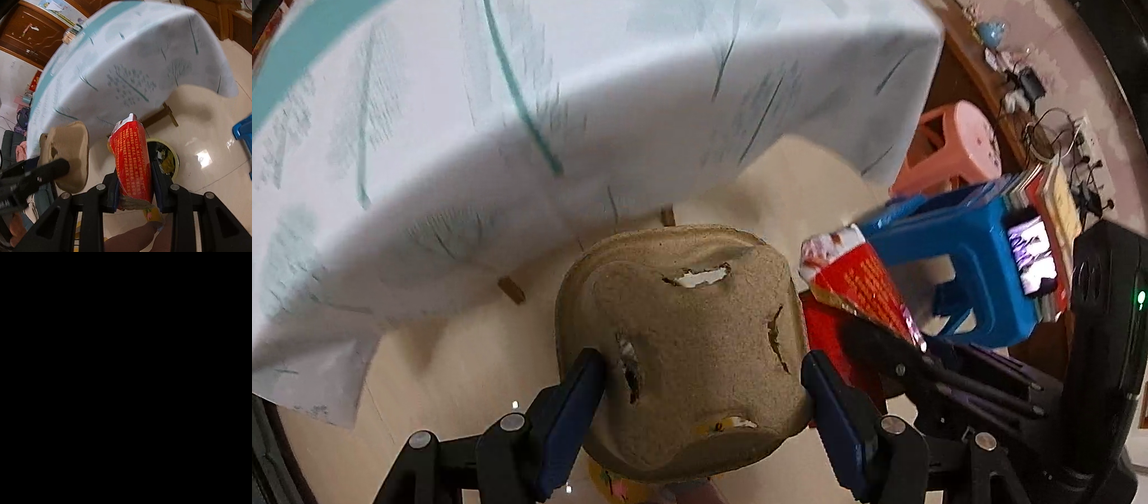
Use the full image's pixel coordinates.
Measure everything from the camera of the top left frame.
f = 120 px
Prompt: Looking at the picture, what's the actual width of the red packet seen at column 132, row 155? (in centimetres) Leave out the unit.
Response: 3.2

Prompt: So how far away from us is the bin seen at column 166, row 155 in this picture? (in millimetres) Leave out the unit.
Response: 612

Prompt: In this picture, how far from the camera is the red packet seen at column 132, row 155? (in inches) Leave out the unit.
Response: 4.1

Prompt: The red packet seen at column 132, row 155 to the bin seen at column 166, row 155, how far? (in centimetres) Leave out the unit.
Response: 54.0

